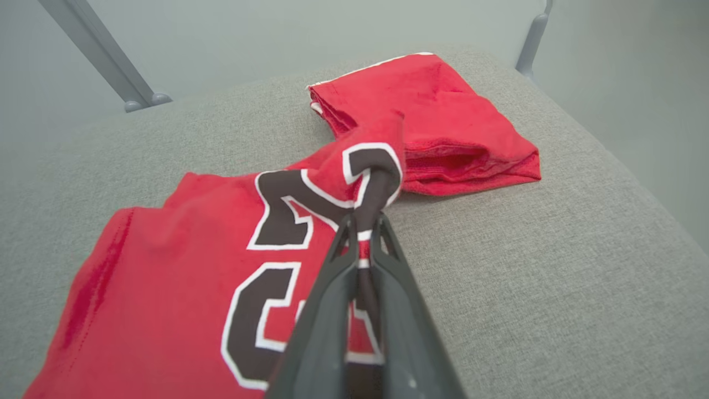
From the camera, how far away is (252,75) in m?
0.619

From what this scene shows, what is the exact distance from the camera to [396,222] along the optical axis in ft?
0.673

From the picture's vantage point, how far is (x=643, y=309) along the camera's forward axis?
0.525ft

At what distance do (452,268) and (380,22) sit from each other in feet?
1.964

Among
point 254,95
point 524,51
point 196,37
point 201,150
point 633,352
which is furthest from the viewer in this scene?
point 524,51

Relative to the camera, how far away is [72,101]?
1.882 feet

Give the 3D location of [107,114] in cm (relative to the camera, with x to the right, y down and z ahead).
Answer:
(-57.6, -19.5, 61.4)

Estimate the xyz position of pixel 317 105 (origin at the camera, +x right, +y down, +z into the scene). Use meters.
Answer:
(-0.032, -0.082, 0.239)

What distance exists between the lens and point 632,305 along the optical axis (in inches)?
6.38

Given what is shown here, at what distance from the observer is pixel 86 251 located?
0.210 m

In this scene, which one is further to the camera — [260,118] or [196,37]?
[196,37]

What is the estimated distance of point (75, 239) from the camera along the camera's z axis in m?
0.218

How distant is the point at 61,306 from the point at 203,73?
1.826 ft

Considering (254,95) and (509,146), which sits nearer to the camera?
(509,146)

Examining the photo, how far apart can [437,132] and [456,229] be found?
0.236 ft

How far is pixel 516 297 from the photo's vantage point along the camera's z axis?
0.564 ft

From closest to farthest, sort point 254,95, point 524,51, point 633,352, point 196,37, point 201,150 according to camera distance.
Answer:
point 633,352, point 201,150, point 254,95, point 196,37, point 524,51

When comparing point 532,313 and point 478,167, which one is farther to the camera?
point 478,167

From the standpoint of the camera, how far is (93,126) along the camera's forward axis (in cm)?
33.6

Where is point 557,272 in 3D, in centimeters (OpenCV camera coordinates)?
(13.6, 5.0, 17.8)

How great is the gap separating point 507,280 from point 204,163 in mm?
270

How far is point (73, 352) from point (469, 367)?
228 millimetres

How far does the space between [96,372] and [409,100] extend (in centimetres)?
27.4
